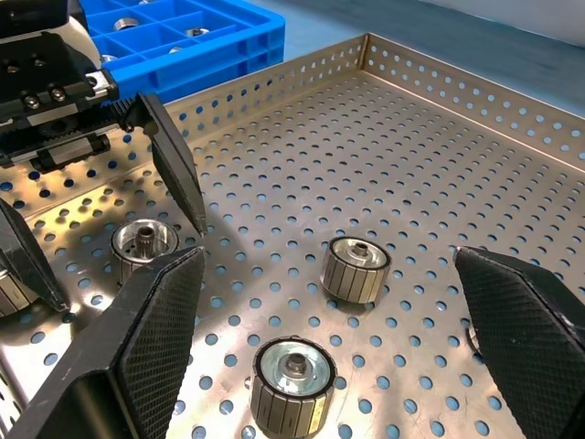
What distance is point (529, 290) from the camera at? Use a full sentence.
Seen from the camera, point (529, 290) lies at a depth of 2.8in.

What distance is point (544, 179) from the camera at? Use a full sentence.
Seen from the camera, point (544, 179) lies at a depth of 12.0in.

What distance is point (132, 370) from the camera at? Use a full sentence.
Seen from the camera, point (132, 370) lies at a depth of 2.4in.

